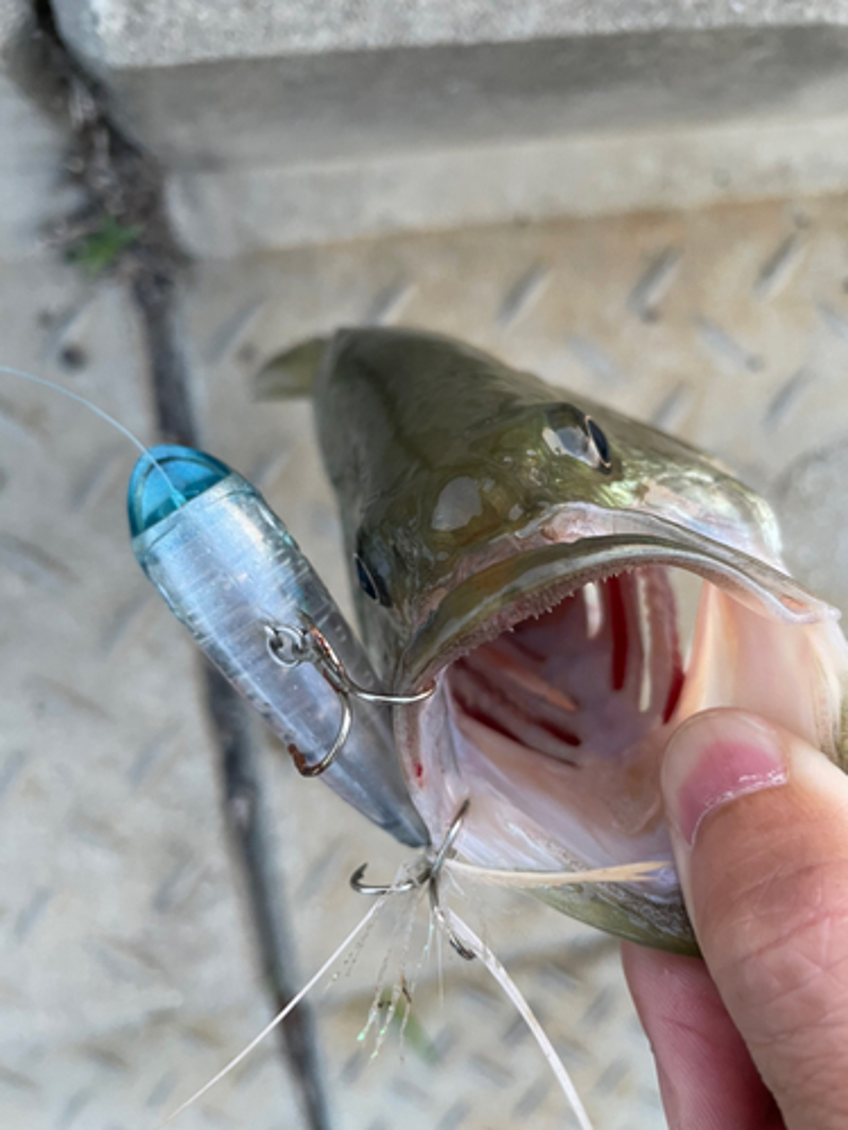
<question>For this image, determine the depth of the topwater lure seen at x=267, y=627. [centimetres] Roughly is fine.</question>
<answer>17 cm</answer>
<question>distance camera the treble hook seen at x=335, y=676
[centimetres] Roughly is fine.</question>
<answer>17 cm</answer>
<question>Measure the straight-line distance from the topwater lure seen at x=267, y=627 to the treble hook seen at x=335, y=676. [centimetres] Roughly is fine.</question>
<answer>1 cm</answer>
<question>From the camera, how far is the blue lure head seen at x=168, y=482? [centimetres] Roughly is fine.</question>
<answer>17 cm</answer>
<question>Is the surface at x=231, y=552 in excess of 37 cm from the lens?</question>
<answer>no</answer>
<question>How far is the blue lure head seen at x=168, y=482 to the surface at x=464, y=550? [centimetres] Roughly is fine.</question>
<answer>4 cm</answer>
<question>Which sits further from the lens, the surface at x=550, y=878 or the surface at x=591, y=606?</question>
<answer>the surface at x=591, y=606</answer>
<question>Camera distance of the surface at x=464, y=550? [centimetres] Roughly is fine.</question>
<answer>17 cm</answer>
